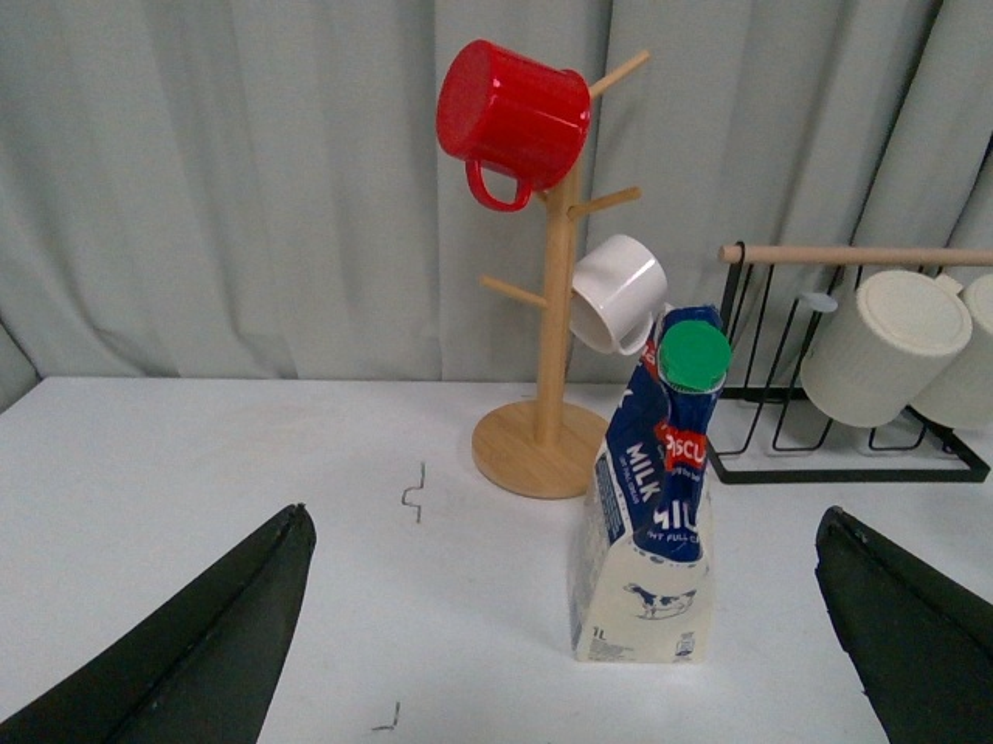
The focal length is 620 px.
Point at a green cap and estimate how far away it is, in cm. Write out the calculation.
Position in the image: (694, 355)
Edges: (658, 354), (730, 354)
Size in pixels = 730 - 658 = 72 px
True size: about 3.0 cm
Distance = focal length * true size / size in pixels = 620 * 3.0 / 72 = 25.8 cm
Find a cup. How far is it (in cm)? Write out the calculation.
Position in the image: (512, 117)
Edges: (482, 202), (531, 60)
Size in pixels = sqrt((531 - 482)^2 + (202 - 60)^2) = 150 px
True size: about 8.4 cm
Distance = focal length * true size / size in pixels = 620 * 8.4 / 150 = 34.7 cm
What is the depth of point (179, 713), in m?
0.066
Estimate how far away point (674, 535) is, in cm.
28.2
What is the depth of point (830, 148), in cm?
47.9
